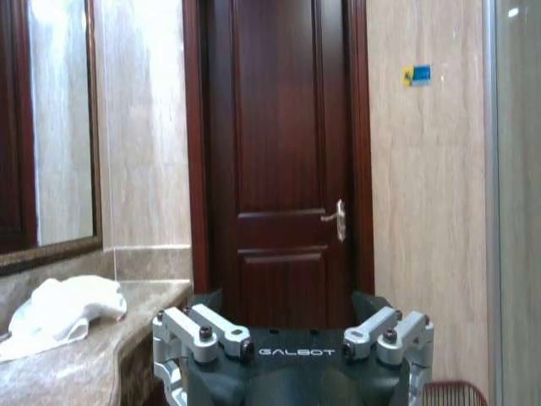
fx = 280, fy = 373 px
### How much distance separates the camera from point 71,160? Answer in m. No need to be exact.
Approximately 1.32 m.

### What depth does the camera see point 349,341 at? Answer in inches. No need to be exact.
Around 5 in.

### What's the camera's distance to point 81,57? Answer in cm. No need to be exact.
Somewhere near 130 cm.

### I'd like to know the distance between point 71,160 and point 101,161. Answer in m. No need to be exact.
Just about 0.17 m.

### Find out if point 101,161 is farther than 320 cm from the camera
no

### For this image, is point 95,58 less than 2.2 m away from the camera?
yes

